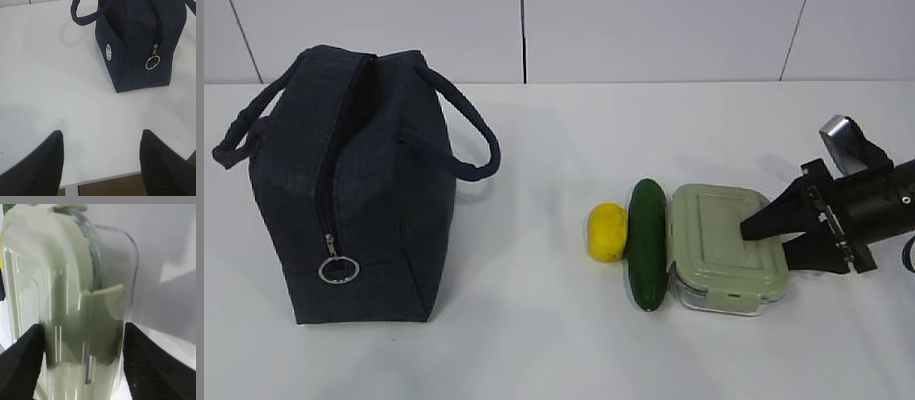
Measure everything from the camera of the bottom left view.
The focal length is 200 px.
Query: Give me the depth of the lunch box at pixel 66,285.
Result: Depth: 93 millimeters.
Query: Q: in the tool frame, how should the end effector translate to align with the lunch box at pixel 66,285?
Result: Move 7 millimeters left and 39 millimeters up.
